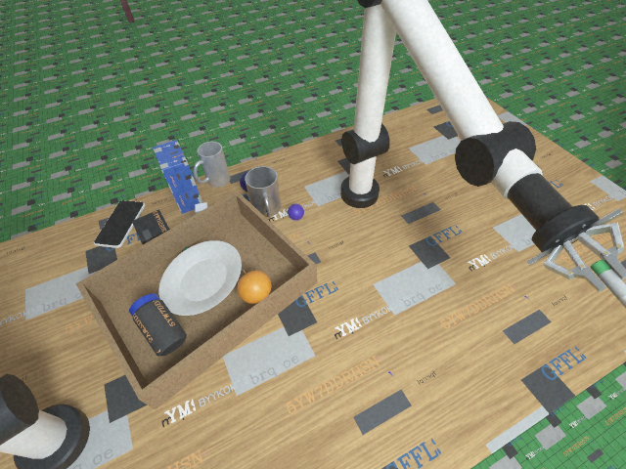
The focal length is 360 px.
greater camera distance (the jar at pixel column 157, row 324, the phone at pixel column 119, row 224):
The phone.
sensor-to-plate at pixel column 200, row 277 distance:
78.7 centimeters.
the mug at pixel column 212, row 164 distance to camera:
95.9 centimeters.
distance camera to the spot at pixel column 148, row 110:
237.5 centimeters.
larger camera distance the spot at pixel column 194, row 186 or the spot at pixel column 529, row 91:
The spot at pixel column 529, row 91.
